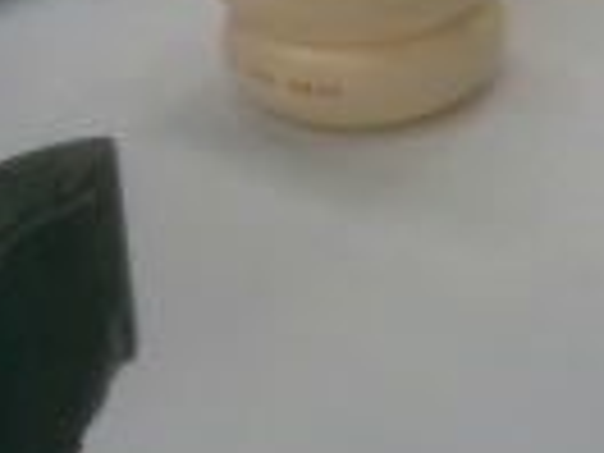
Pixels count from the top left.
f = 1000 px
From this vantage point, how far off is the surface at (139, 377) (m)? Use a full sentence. The range from the camera to the surface at (139, 377) is 0.261m.
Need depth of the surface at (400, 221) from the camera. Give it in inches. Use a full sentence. The camera sees the surface at (400, 221) at a depth of 11.8in.
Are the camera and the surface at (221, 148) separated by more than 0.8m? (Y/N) N
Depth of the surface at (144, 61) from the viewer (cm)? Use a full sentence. The camera sees the surface at (144, 61) at a depth of 40.2cm.
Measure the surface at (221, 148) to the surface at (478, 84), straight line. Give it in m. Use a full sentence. Going straight from the surface at (221, 148) to the surface at (478, 84) covers 0.090m.
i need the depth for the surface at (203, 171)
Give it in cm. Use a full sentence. The range from the camera to the surface at (203, 171) is 33.4cm.
